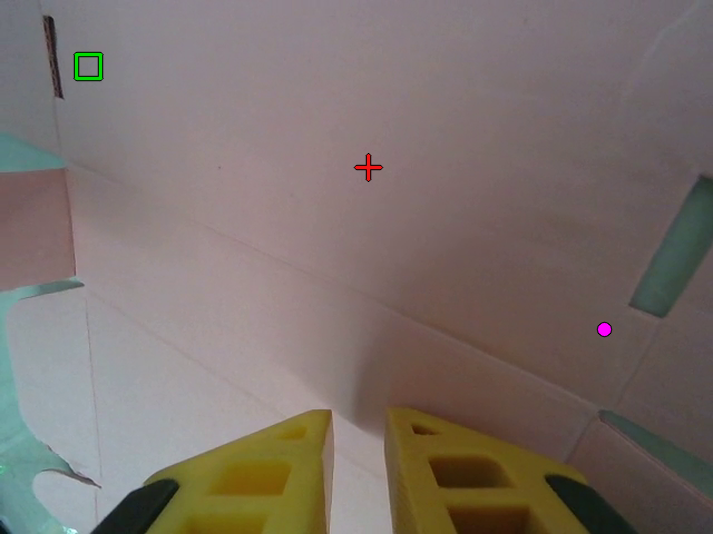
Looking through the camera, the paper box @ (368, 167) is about 80 mm away.
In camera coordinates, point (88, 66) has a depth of 112 mm.
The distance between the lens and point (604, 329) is 68 mm.
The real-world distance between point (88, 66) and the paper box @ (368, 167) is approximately 85 mm.
